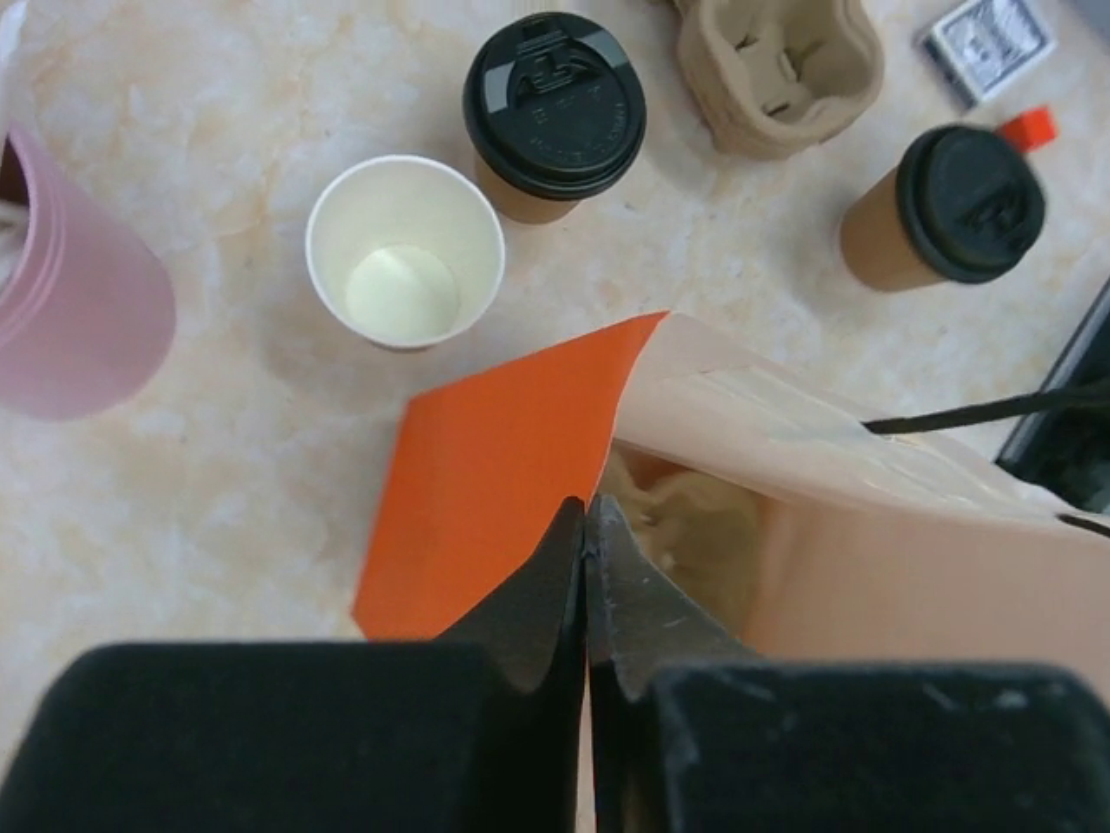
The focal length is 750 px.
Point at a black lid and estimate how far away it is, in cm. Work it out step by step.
Position in the image: (552, 91)
Edge pixels: (490, 40), (622, 172)
Span in the image = √((622 - 490)² + (172 - 40)²) = 187 px
Physical span ≈ 8.6 cm
Distance = focal length · physical span / span in the image = 750 · 8.6 / 187 = 34.5 cm
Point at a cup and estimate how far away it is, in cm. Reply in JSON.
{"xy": [404, 238], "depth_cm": 41.6}
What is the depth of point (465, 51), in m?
0.450
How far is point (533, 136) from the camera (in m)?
0.349
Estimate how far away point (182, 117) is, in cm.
40.7
